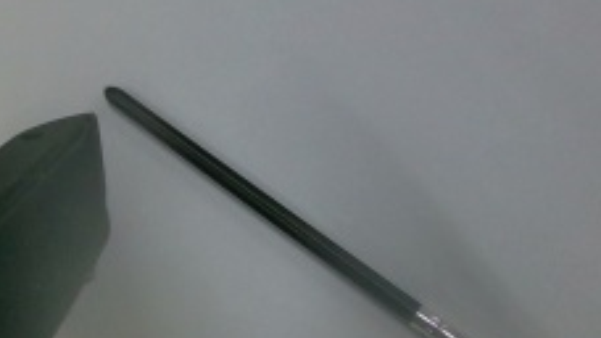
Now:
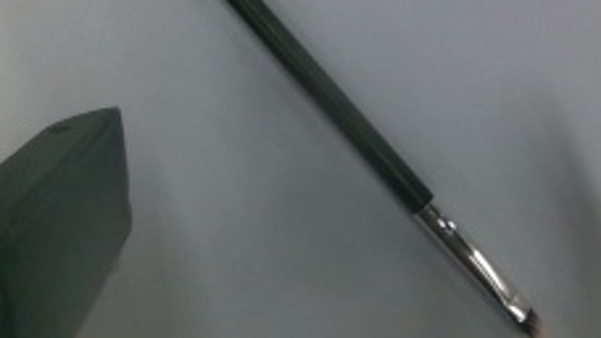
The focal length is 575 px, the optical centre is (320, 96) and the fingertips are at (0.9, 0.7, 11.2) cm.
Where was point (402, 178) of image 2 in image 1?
[391, 293]
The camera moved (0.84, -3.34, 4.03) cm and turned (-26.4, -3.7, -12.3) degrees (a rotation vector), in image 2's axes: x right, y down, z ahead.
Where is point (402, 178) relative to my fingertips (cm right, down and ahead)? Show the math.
Match in image 1: (391, 293)
Lens distortion: small
With the camera's turn undone = (391, 293) rotated by (26.4, 3.7, 12.3) degrees = (411, 37)
Disparity in y = 37 - 178 = -141 px
Pixels from centre = 37 - 96 = -59 px
Depth = (focal length * move down - pixels from centre * move ahead) / disparity = (575 * (-3.34) - (-59) * 4.03) / (-141) = (-1920.5 - (-237.77)) / (-141) = -1682.73 / (-141) = 11.9 cm
Right of the camera = (x - centre x) * depth / focal length = (402 - 320) * 11.9 / 575 = 1.7 cm
Down from the camera = (y - centre y) * depth / focal length = (178 - 96) * 11.9 / 575 = 1.7 cm
Offset = (right, down, depth) - fingertips = (1.7, 1.7, 11.9) - (0.9, 0.7, 11.2) = (0.8, 1.0, 0.7) cm
Between the fingers? maybe
